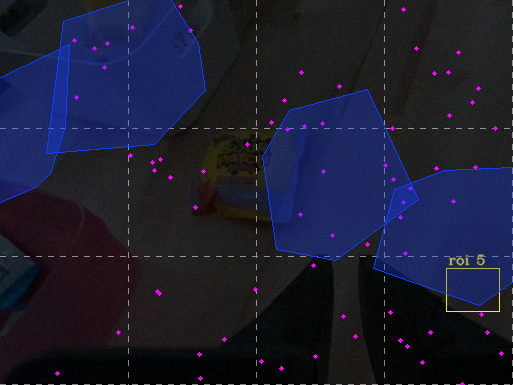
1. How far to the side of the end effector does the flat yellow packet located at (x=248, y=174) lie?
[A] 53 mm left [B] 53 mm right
[A] 53 mm left
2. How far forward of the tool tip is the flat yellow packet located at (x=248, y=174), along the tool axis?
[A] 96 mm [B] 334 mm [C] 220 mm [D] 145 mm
[D] 145 mm
